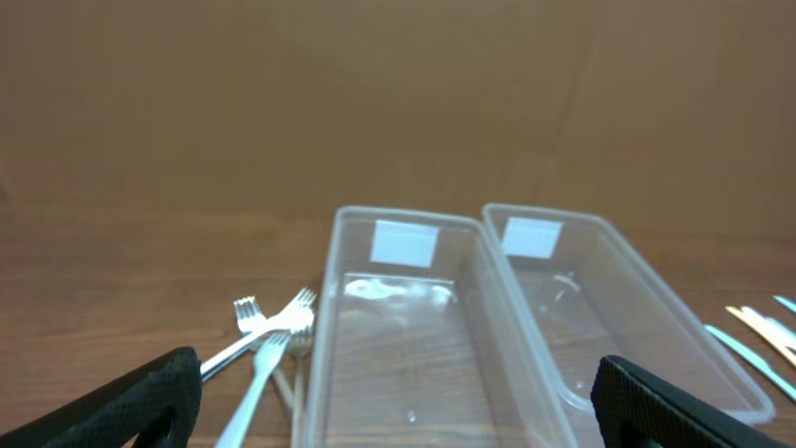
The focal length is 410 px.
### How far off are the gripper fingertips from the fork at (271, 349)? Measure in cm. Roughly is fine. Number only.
35

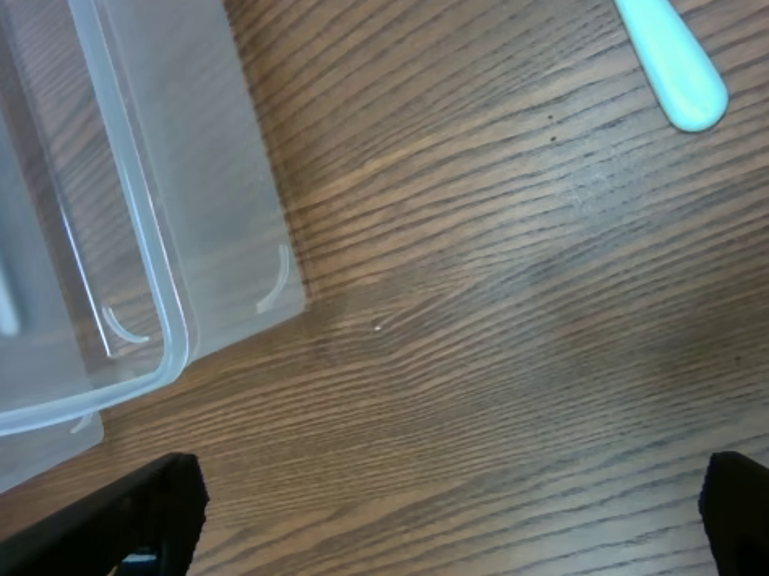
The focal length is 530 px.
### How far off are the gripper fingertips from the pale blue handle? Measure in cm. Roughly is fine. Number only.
18

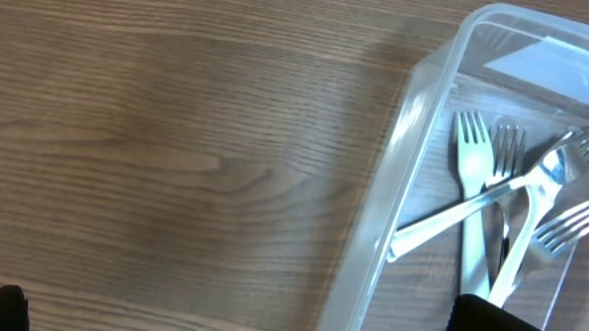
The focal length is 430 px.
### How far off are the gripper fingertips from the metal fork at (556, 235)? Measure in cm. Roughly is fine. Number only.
33

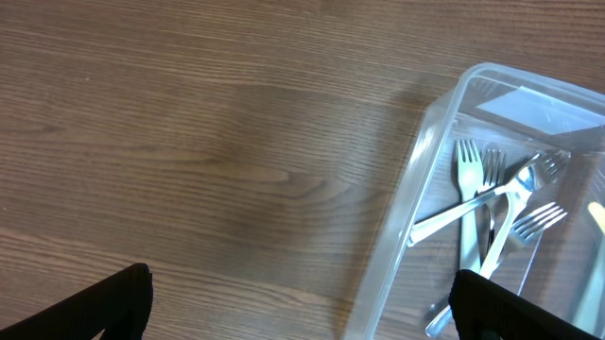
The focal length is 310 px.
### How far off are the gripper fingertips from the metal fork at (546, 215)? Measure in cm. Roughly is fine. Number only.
35

